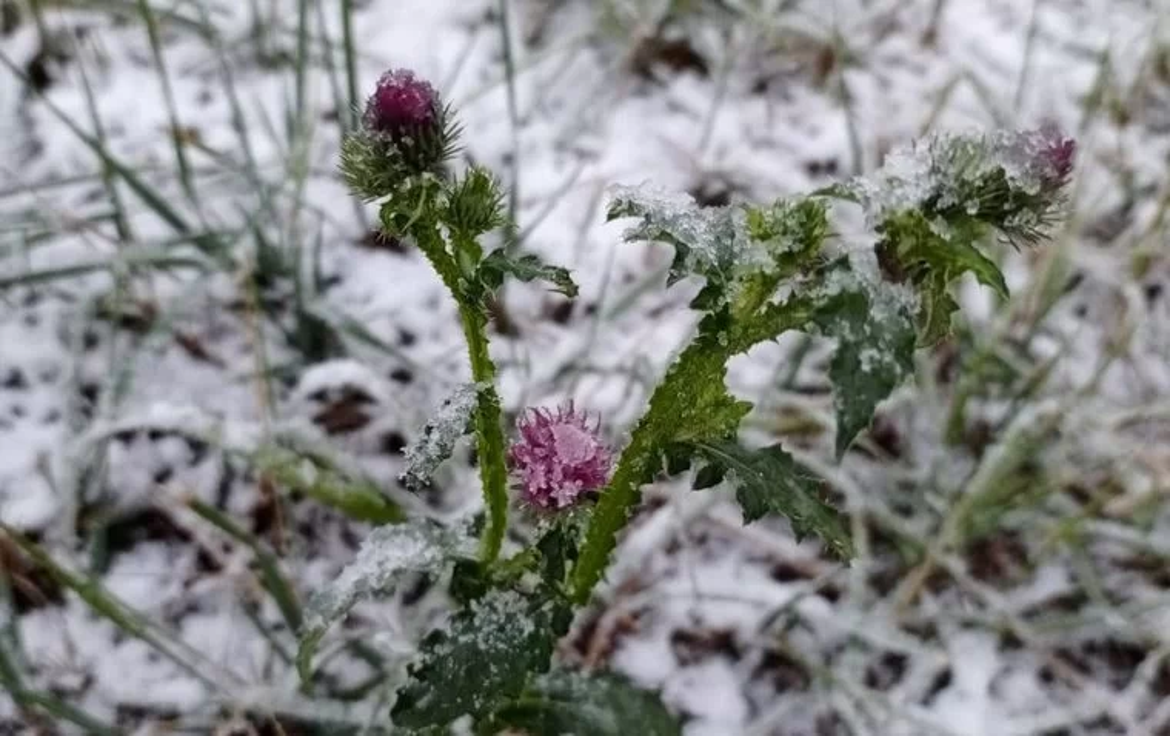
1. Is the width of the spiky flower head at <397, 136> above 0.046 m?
No.
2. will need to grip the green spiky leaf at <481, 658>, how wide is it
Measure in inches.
0.8 in.
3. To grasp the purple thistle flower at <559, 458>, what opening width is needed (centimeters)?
2.0 cm.
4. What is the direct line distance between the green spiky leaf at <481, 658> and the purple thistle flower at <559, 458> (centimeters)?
4.8 cm.
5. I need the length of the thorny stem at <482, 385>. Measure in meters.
0.067 m.
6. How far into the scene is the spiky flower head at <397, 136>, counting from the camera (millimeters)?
331 mm.
